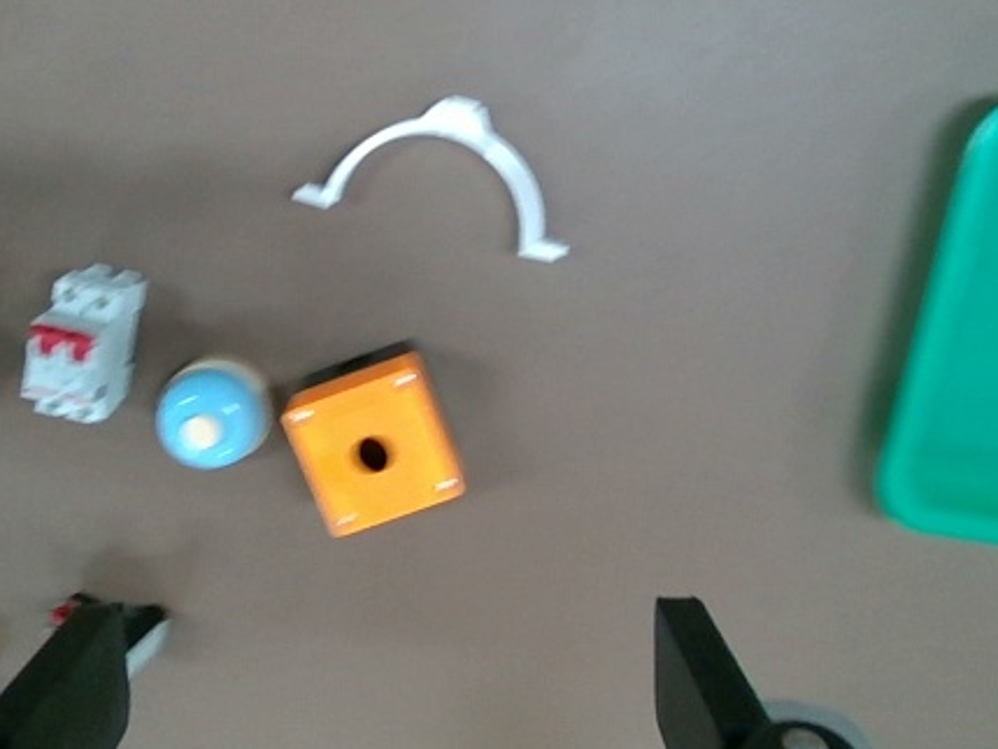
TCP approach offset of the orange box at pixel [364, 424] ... 32 cm
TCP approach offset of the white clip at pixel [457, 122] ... 35 cm
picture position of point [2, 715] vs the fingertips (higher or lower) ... Lower
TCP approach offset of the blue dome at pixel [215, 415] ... 34 cm
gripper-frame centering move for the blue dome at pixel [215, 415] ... Left: 12 cm; down: 5 cm
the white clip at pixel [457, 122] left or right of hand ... Right
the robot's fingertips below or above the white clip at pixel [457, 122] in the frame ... Below
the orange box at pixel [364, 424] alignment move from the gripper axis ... Left: 3 cm; down: 5 cm
